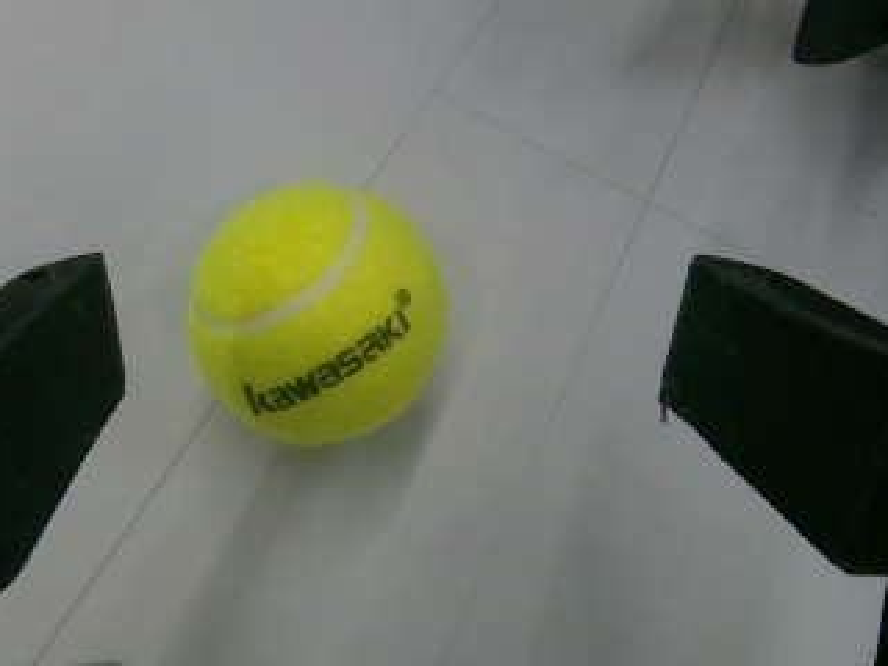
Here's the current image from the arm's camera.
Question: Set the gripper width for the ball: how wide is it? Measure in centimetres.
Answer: 6.1cm

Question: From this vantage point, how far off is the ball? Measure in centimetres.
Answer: 12.9cm

